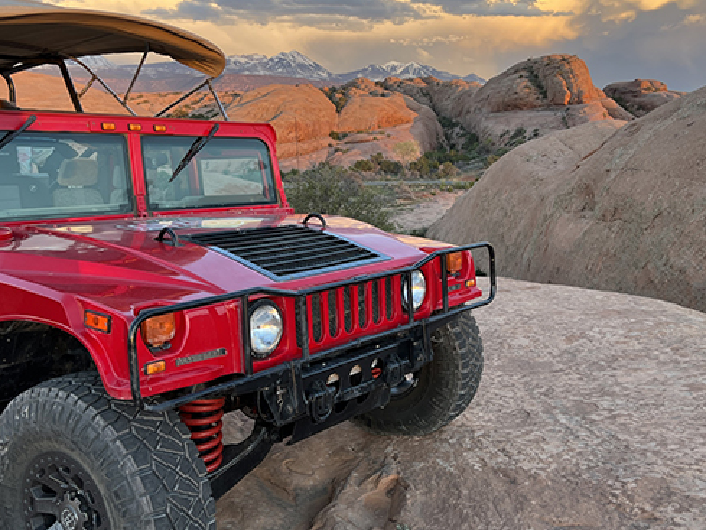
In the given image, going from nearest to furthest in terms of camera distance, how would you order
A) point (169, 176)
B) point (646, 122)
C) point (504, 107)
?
1. point (169, 176)
2. point (646, 122)
3. point (504, 107)

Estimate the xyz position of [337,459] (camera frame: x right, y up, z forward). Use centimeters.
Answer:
(-9, -110, 380)

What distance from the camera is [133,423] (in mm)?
2355

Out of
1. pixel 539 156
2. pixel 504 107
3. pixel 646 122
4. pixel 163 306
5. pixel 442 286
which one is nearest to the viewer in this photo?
pixel 163 306

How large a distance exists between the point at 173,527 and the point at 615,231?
742 centimetres

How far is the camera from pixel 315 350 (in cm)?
270

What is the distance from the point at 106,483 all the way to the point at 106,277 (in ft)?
2.45

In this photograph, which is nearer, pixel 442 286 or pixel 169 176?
pixel 442 286

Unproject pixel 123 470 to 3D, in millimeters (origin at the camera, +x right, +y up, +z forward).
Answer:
(-769, -687, 2270)

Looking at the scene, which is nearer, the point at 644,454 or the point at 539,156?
the point at 644,454

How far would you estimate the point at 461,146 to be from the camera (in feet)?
140

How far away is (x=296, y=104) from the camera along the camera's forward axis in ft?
128

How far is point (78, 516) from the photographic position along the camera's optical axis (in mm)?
2442

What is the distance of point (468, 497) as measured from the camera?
3153 millimetres

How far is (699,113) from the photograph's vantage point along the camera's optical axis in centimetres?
855

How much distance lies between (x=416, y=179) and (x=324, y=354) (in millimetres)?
30471

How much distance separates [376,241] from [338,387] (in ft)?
2.89

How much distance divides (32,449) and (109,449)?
17.0 inches

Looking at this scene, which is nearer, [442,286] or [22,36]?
[442,286]

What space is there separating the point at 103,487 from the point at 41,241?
123 cm

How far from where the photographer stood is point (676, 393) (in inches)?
166

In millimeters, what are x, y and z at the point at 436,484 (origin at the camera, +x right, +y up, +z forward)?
(410, -1075, 3305)

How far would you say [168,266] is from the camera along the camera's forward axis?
2.67 meters
